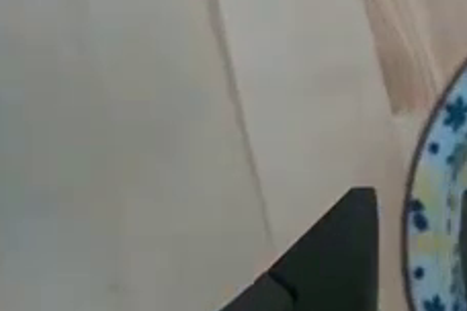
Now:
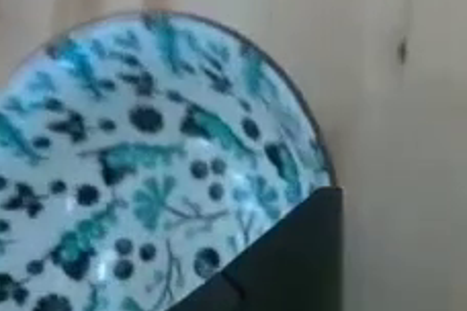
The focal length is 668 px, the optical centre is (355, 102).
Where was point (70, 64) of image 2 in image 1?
out of view
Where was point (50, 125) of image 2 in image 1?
out of view
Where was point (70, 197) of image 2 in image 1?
out of view
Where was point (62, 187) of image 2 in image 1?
out of view
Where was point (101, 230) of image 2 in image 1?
out of view
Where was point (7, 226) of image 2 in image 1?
out of view
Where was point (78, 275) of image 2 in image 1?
out of view
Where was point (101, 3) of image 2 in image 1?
out of view
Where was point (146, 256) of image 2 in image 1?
out of view
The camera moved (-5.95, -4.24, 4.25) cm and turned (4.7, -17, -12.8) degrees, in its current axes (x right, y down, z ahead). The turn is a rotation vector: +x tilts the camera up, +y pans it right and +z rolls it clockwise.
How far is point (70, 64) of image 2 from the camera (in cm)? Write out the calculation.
Same point in image 1: out of view, so can't triangulate
Depth by eye ~ 18.2 cm
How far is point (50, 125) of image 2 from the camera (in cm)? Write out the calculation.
Same point in image 1: out of view, so can't triangulate
Depth by eye ~ 19.1 cm
